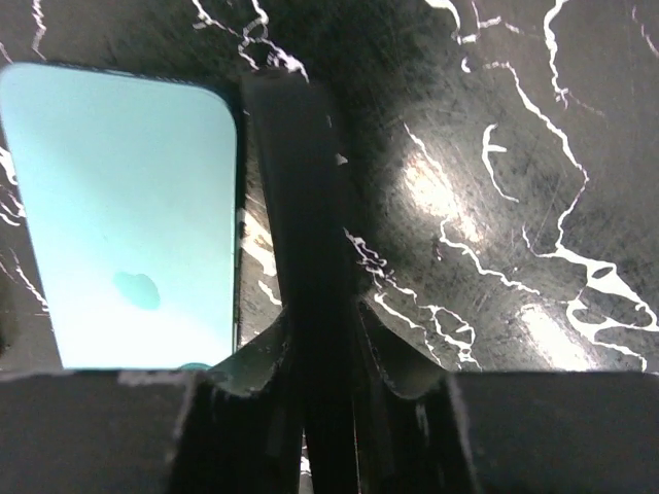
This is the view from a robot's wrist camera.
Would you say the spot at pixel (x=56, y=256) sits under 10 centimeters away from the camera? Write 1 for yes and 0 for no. 0
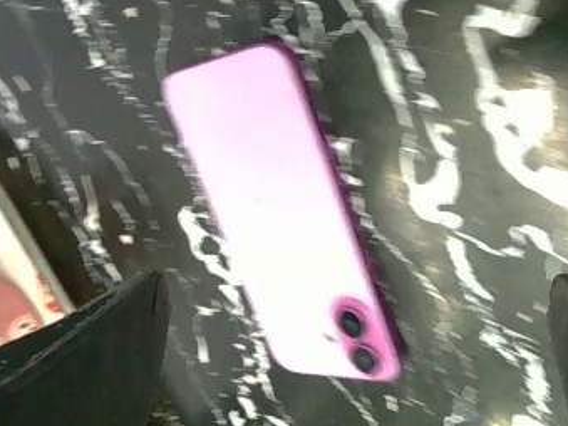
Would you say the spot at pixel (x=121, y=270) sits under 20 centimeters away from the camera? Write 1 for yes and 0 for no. 0
